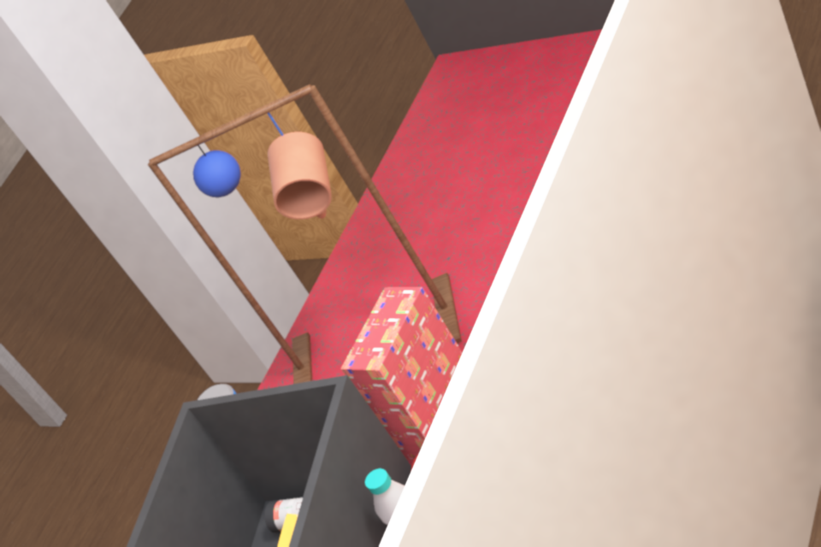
Can you measure the box at (404, 365) to the mug at (299, 166)? Round it. Measured point to point, the box at (404, 365) and the mug at (299, 166) are 0.3 m apart.
What distance separates the spot at pixel (447, 400) from the camera? Round it. The z-distance from the camera to the spot at pixel (447, 400) is 1.3 m.
How far away from the viewer does the box at (404, 365) sit? Round it. The box at (404, 365) lies at roughly 1.8 m from the camera.
The spot at pixel (50, 496) farther than the spot at pixel (427, 358) by? Round it. The depth of the spot at pixel (50, 496) exceeds that of the spot at pixel (427, 358) by 1.5 m.
Compute the norm of the vector from the spot at pixel (357, 365) to the ball at (216, 173). Round it. The spot at pixel (357, 365) and the ball at (216, 173) sit about 0.3 m from each other.
Looking at this photo, what's the depth of the ball at (216, 173)? Round it. Seen from the camera, the ball at (216, 173) lies at a depth of 1.8 m.
